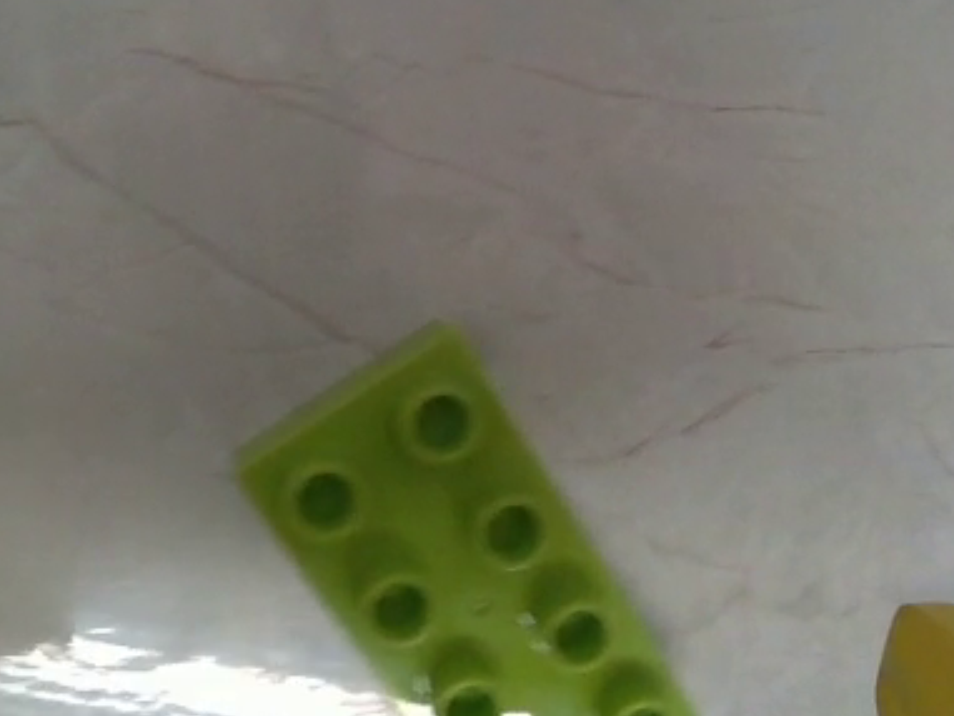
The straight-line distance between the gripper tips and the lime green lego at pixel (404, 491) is 3 centimetres.
